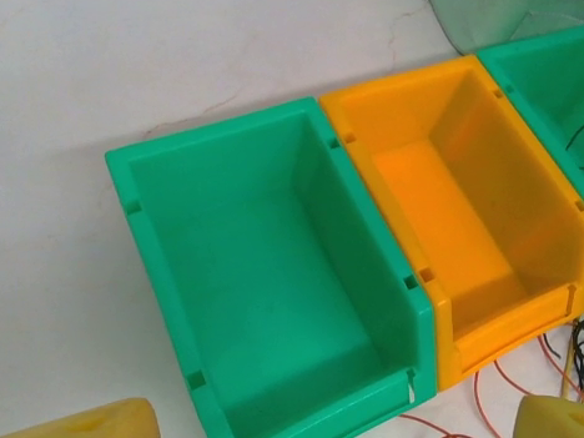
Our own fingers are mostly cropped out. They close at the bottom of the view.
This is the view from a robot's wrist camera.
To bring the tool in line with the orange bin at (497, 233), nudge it right.
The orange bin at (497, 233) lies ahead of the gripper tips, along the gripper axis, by 252mm.
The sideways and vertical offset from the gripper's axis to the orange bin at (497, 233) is 119mm right and 77mm down.
